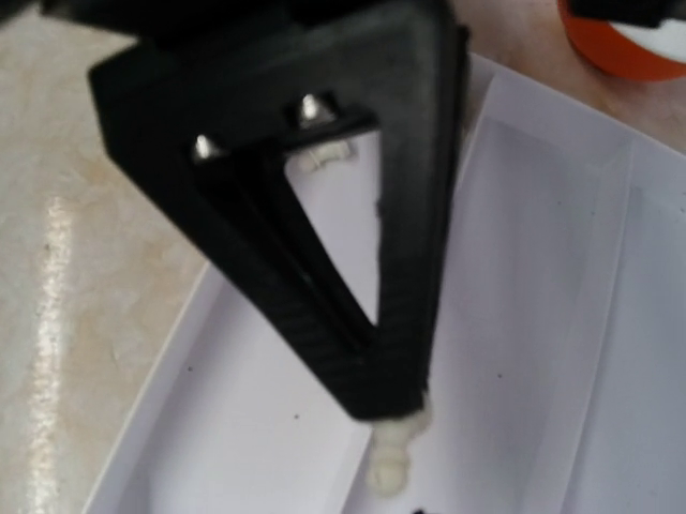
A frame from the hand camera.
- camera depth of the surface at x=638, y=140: 25.3 cm
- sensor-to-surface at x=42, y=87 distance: 26.5 cm
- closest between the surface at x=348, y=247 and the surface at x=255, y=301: The surface at x=255, y=301
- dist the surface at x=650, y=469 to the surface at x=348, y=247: 17.9 cm
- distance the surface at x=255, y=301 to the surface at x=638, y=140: 23.6 cm
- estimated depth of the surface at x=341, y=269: 24.5 cm
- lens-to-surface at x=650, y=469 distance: 22.9 cm
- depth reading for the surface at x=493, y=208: 26.6 cm
